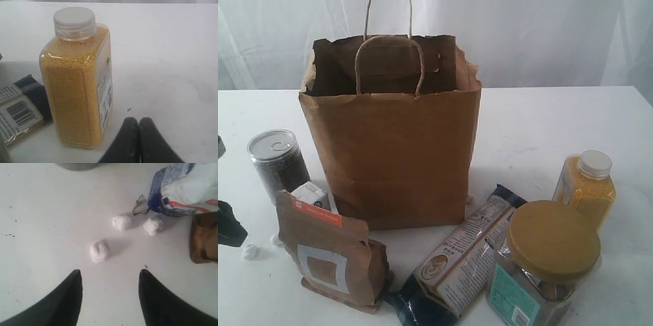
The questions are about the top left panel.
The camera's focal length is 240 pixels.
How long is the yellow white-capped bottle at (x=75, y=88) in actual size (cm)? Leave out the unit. 16.5
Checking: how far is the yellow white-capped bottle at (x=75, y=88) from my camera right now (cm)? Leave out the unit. 24.5
